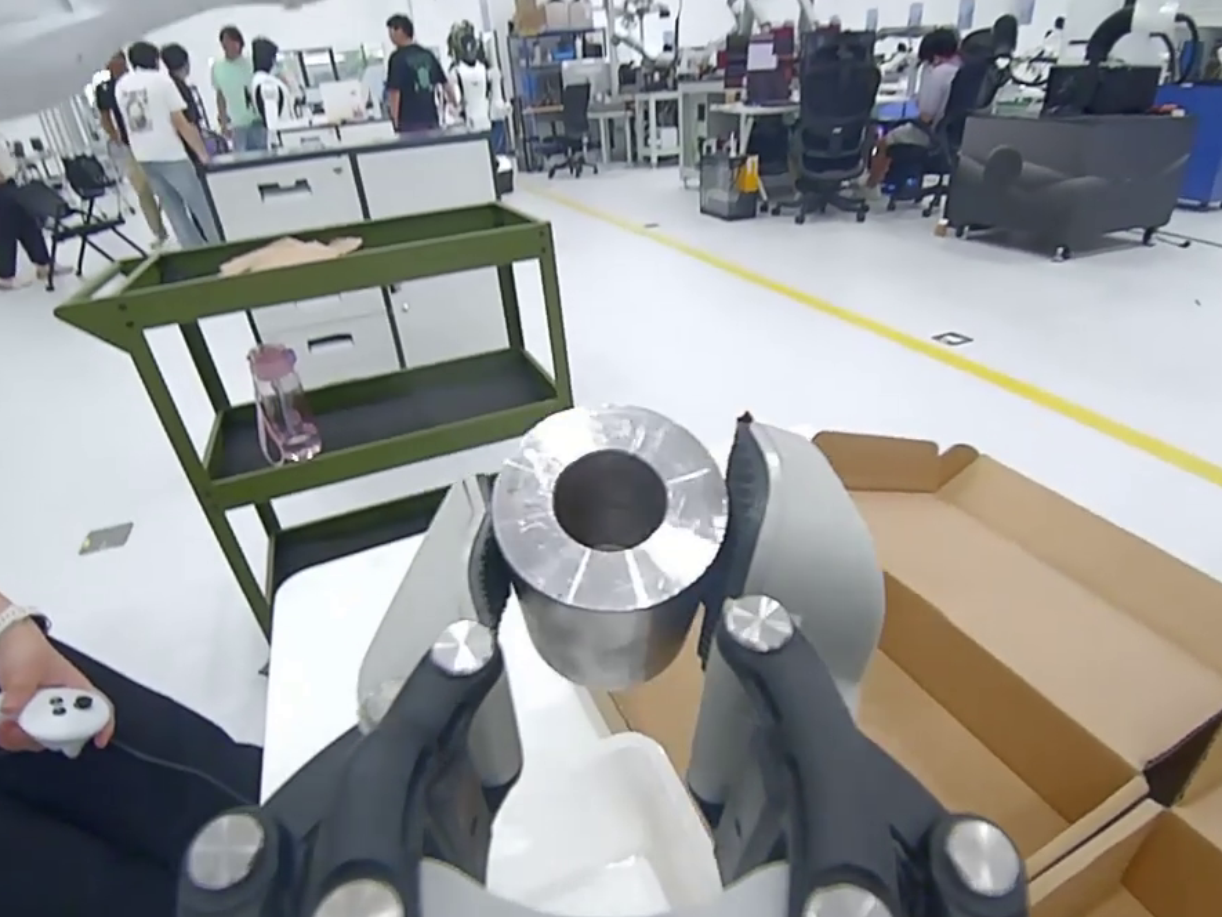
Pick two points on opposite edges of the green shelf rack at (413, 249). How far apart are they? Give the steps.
Real size ≈ 66.2 cm
Edges: (177, 456), (538, 221)
Apparent size = √((538 - 177)² + (456 - 221)²) = 431 px
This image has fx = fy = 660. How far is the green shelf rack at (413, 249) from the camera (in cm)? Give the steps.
Distance from the camera = focal length · real size / apparent size = 660 · 66.2 / 431 = 101.4 cm
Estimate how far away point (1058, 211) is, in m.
2.901
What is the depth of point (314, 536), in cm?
144.2
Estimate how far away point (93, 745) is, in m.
0.588
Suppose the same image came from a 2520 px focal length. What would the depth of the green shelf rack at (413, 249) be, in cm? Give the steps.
Distance from the camera = focal length · real size / apparent size = 2520 · 66.2 / 431 = 387.1 cm
